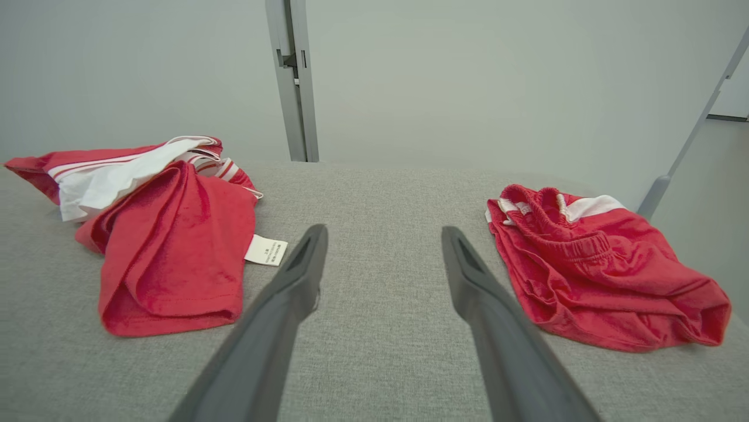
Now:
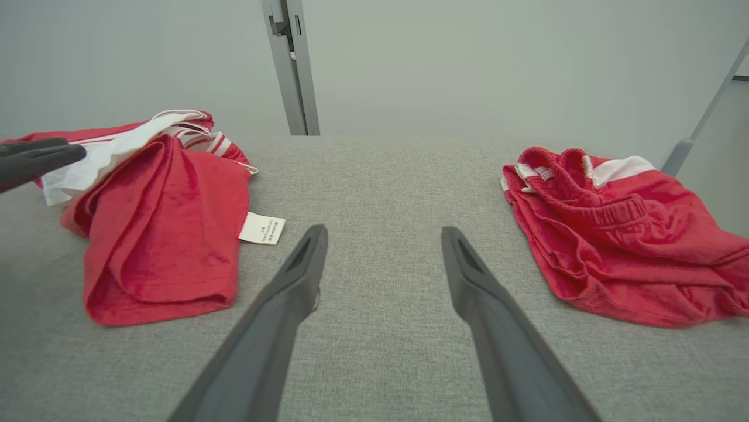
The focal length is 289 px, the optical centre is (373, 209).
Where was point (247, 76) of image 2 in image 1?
[252, 102]
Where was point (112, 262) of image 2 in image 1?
[128, 277]
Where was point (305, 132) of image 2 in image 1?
[305, 160]
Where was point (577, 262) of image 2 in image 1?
[549, 290]
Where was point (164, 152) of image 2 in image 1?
[179, 177]
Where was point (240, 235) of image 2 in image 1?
[245, 256]
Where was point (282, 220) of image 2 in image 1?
[284, 243]
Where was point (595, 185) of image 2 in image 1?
[569, 220]
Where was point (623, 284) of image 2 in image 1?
[589, 311]
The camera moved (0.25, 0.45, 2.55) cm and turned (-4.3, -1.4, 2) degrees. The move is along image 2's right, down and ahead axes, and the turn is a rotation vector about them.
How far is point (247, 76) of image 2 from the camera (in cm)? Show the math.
Same point in image 1: (252, 102)
Lens distortion: small
Corrected for the turn = (252, 102) rotated by (4.3, 1.4, -2) degrees = (253, 82)
Disparity in x = 253 − 247 = 6 px, too small to triangulate
Estimated depth ≈ 65.9 cm
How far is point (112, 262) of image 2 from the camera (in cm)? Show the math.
Same point in image 1: (128, 277)
Lens distortion: too large to triangulate
Estimated depth ≈ 18.5 cm
